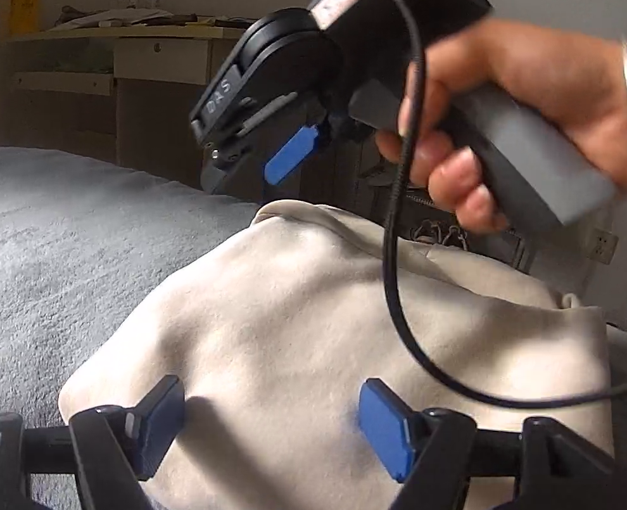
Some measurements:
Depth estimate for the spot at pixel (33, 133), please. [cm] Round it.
about 133 centimeters
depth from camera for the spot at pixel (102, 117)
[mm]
about 1355 millimeters
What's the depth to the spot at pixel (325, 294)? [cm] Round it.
about 21 centimeters
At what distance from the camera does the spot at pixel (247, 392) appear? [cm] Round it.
about 15 centimeters
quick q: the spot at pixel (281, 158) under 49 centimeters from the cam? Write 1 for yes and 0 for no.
1
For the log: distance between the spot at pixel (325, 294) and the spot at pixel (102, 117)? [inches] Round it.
about 55 inches
